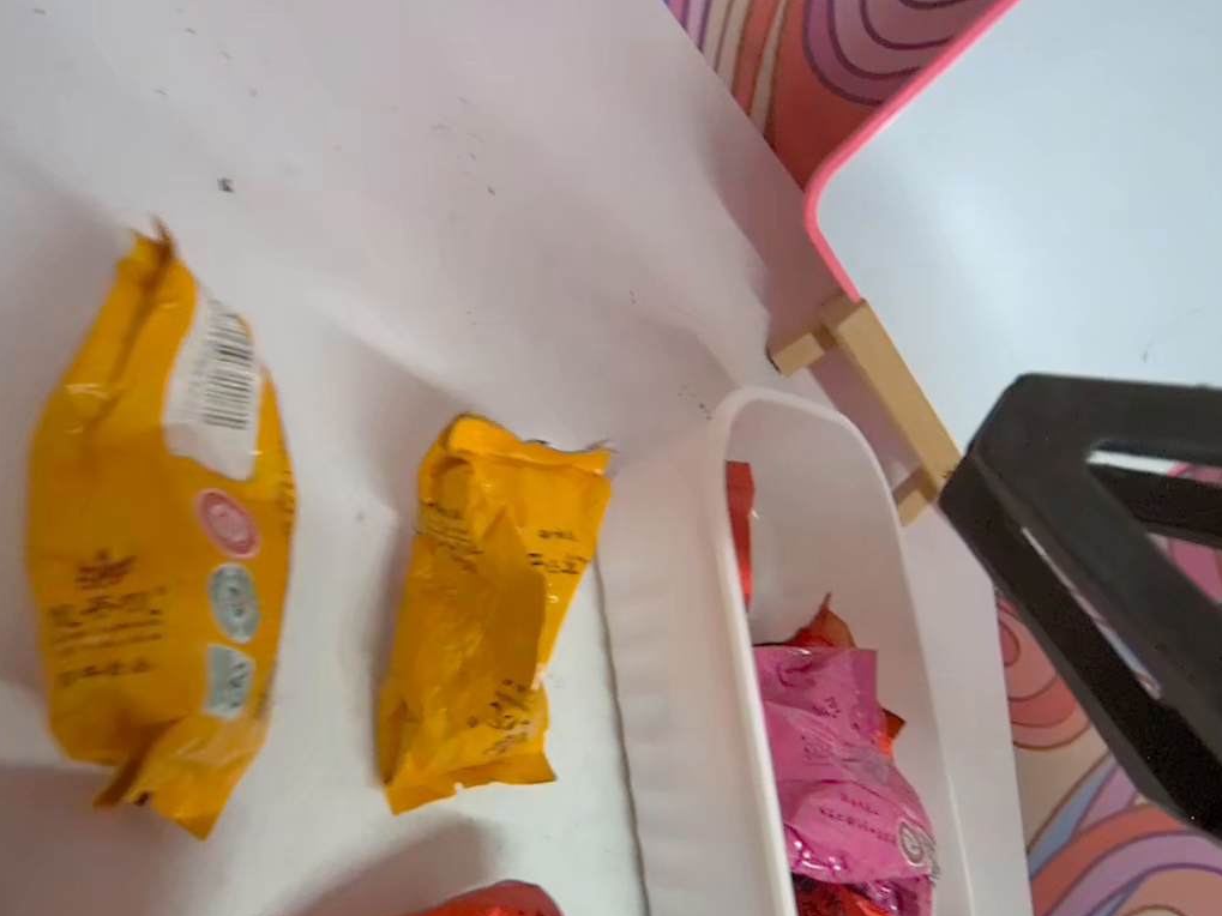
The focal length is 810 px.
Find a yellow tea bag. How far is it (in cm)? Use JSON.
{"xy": [510, 496], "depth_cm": 21.7}
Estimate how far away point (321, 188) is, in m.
0.252
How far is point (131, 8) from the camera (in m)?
0.218
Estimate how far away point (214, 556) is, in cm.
14.6
